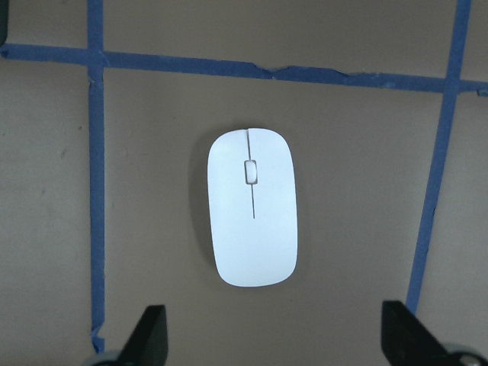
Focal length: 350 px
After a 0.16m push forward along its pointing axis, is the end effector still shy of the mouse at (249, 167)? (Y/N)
N
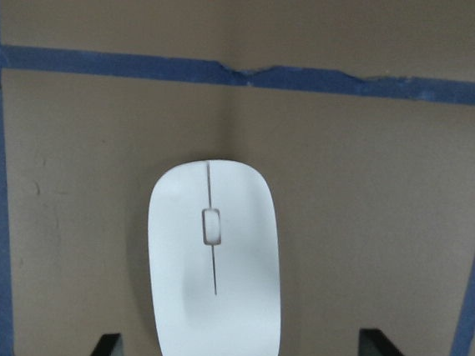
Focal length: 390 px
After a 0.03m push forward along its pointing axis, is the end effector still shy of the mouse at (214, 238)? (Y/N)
N
